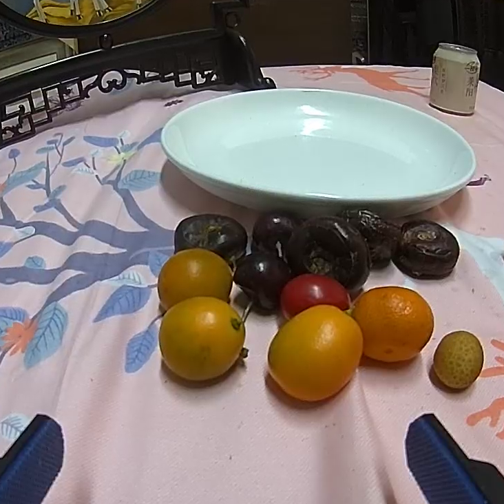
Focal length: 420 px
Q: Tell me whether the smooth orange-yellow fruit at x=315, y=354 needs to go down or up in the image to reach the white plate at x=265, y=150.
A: Up
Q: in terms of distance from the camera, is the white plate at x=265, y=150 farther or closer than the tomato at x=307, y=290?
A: Farther
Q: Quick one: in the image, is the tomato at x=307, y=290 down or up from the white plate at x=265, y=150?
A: Down
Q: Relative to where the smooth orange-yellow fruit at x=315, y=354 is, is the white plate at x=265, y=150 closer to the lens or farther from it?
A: Farther
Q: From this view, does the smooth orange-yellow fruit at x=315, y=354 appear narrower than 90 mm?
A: Yes
